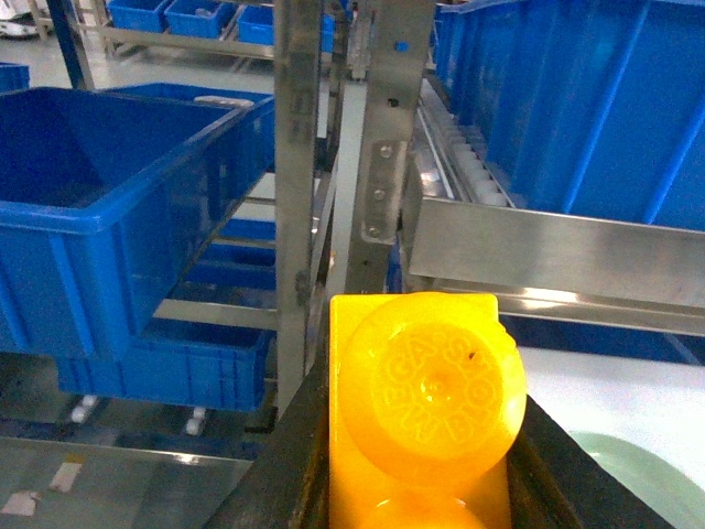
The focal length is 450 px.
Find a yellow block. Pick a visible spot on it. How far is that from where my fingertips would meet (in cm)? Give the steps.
Where the fingertips would meet: at (400, 374), depth ≈ 10.0 cm
Yellow block: at (430, 382), depth ≈ 6.8 cm
Forward = object depth − fingertip depth = 6.8 − 10.0 = -3.2 cm
Right of the fingertips ≈ 0.2 cm
Down from the fingertips ≈ -0.6 cm
Straight-line distance = √(forward² + right² + down²) = √((-3.2)² + 0.2² + (-0.6)²) = 3.3 cm
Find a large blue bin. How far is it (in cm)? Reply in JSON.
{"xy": [140, 220], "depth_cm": 44.0}
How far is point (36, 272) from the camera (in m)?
0.383
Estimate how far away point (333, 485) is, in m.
0.072
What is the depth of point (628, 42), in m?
0.284
